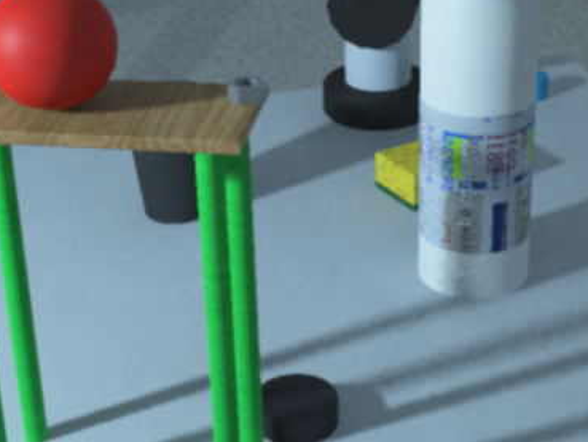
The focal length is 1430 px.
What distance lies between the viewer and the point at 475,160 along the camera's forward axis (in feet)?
3.518

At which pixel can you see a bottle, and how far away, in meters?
[477, 109], 1.053 meters

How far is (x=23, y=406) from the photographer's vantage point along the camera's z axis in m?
0.960

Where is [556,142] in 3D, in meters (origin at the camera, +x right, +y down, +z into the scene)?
(0.254, -0.076, 1.384)

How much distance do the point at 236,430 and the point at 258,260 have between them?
34.5cm

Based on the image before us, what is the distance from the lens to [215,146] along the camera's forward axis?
769 mm

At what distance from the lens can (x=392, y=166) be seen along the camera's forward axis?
4.171 feet

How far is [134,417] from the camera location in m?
0.998

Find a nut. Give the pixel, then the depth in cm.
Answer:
[246,90], 80.6 cm

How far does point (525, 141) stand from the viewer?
1.081 m

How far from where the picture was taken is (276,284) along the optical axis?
3.793 ft

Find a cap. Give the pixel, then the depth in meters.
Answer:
(298, 409), 0.966 meters

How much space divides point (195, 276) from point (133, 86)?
0.354 meters

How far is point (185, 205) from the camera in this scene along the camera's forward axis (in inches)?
49.05

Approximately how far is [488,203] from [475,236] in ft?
0.098

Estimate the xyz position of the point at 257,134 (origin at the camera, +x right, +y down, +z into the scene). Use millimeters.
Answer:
(-37, -86, 1422)
